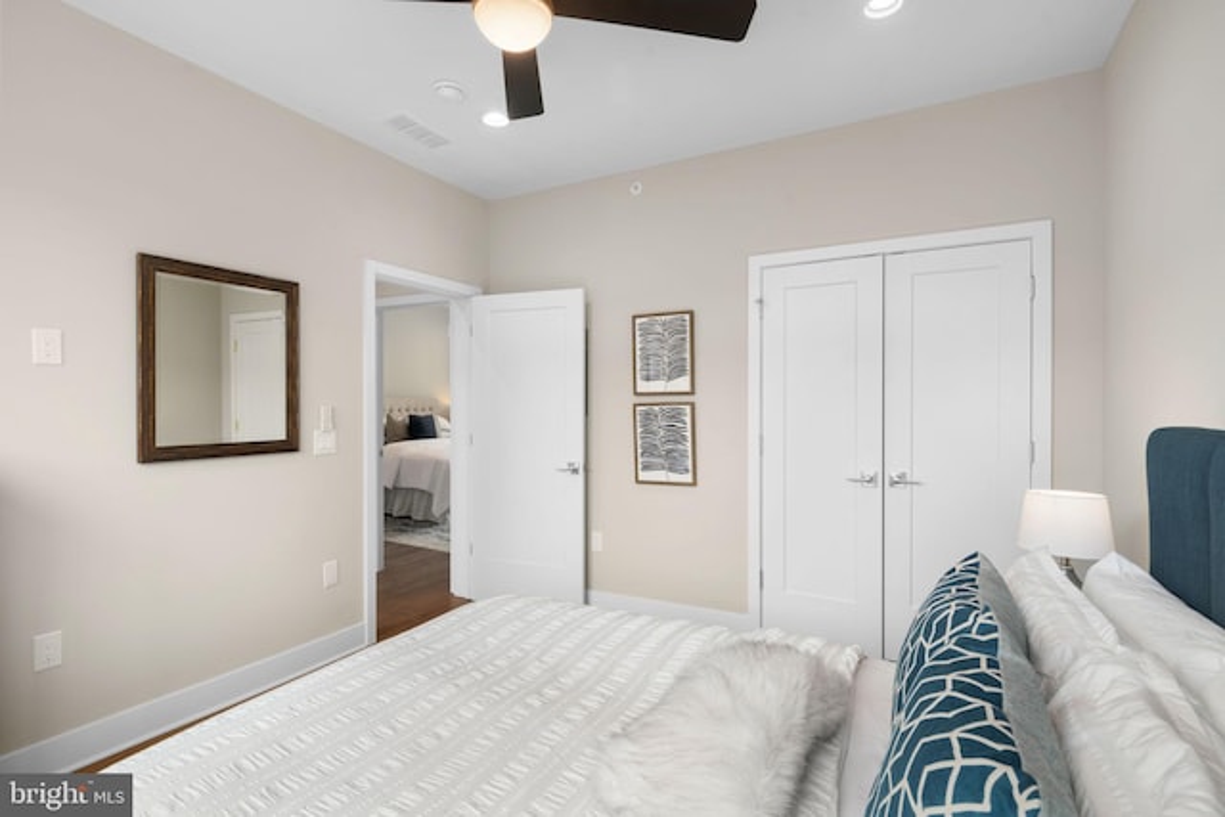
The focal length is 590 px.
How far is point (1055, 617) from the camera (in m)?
1.177
